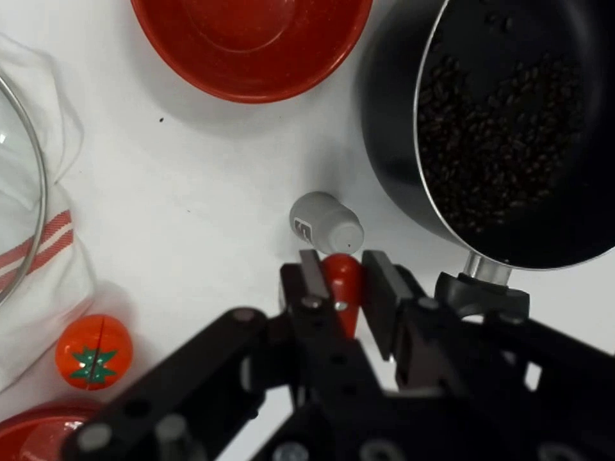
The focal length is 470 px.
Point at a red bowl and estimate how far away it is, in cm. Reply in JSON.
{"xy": [252, 50], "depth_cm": 36.2}
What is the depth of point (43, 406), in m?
0.401
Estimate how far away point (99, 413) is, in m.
0.087
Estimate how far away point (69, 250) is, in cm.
37.7
